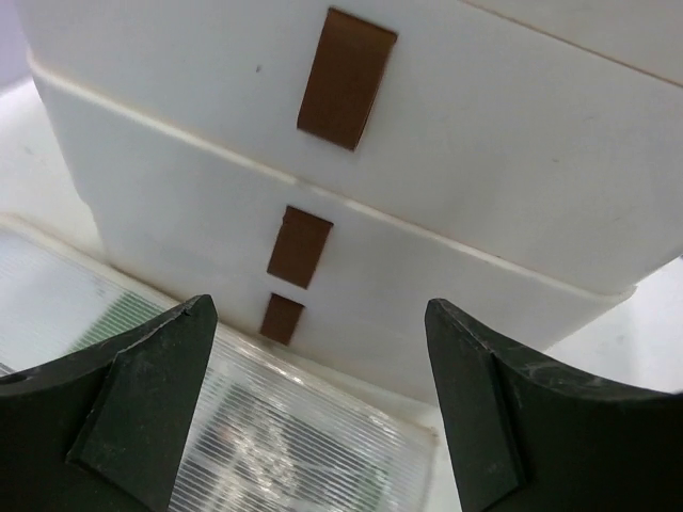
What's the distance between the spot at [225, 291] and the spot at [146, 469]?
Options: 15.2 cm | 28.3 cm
15.2 cm
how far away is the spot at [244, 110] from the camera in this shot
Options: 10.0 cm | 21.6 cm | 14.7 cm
14.7 cm
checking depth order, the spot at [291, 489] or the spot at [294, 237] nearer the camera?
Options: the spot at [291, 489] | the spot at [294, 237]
the spot at [294, 237]
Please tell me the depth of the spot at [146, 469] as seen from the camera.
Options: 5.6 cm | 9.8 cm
9.8 cm
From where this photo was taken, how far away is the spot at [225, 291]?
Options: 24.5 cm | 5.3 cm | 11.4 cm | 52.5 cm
24.5 cm
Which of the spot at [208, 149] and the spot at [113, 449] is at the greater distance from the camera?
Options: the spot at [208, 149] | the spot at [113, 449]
the spot at [208, 149]
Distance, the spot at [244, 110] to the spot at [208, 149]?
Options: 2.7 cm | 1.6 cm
2.7 cm
